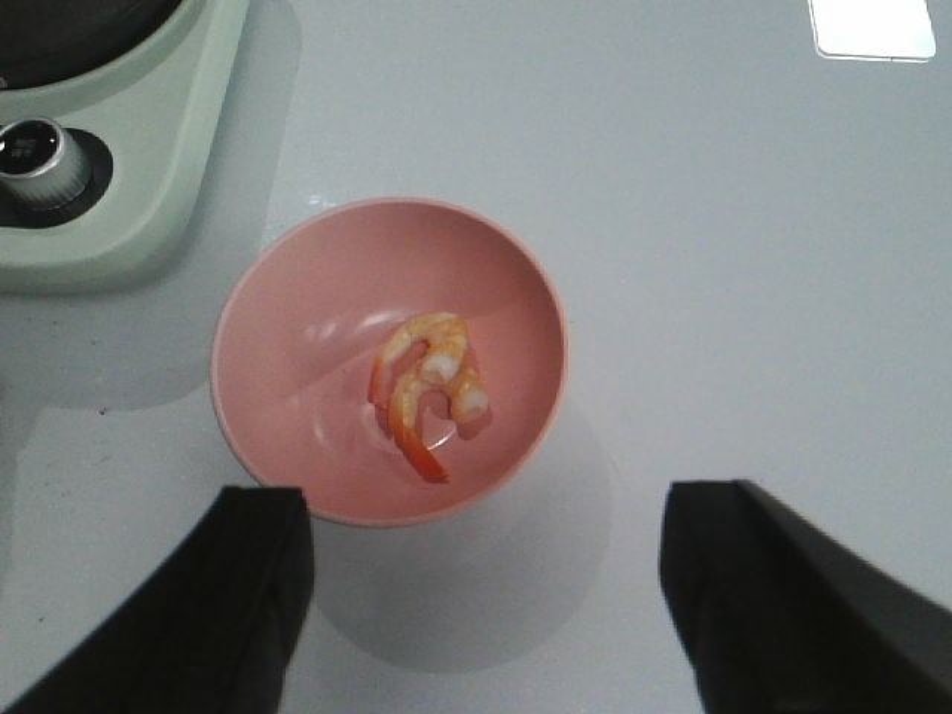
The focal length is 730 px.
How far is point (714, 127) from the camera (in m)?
0.40
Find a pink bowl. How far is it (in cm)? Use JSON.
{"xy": [308, 316], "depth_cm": 31.8}
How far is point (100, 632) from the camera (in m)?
0.08
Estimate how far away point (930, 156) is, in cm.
39.3
